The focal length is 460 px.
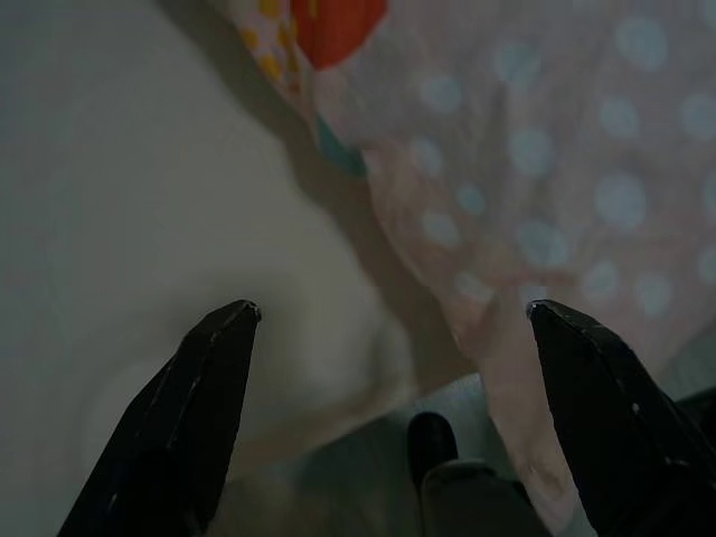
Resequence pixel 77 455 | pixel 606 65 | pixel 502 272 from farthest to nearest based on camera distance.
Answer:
pixel 77 455 → pixel 502 272 → pixel 606 65

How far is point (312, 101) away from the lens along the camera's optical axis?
180 millimetres

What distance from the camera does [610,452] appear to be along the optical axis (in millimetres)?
76

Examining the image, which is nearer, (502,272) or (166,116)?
(502,272)

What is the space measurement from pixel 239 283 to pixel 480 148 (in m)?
0.171

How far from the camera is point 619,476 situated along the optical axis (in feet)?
0.239

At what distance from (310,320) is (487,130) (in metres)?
0.156

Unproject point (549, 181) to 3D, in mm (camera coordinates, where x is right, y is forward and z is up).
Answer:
(57, 137, 25)

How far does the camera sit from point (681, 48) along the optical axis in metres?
0.129

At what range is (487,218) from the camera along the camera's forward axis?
0.149 m

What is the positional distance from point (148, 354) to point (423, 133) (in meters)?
0.209

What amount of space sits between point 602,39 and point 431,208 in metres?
0.070

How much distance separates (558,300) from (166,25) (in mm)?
294

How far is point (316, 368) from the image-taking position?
0.263 meters

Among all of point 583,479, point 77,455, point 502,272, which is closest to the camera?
point 583,479

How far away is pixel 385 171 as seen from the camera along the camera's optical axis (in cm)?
16.8

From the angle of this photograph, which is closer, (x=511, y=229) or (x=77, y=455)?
(x=511, y=229)

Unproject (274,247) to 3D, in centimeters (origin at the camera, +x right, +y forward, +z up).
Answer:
(-5.0, 26.7, 1.1)

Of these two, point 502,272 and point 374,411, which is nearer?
point 502,272

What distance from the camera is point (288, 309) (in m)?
0.263

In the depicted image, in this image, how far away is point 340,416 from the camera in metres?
0.271

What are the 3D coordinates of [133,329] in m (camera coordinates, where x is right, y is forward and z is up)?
(-0.135, 0.271, -0.037)

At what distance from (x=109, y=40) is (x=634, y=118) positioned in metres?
0.318
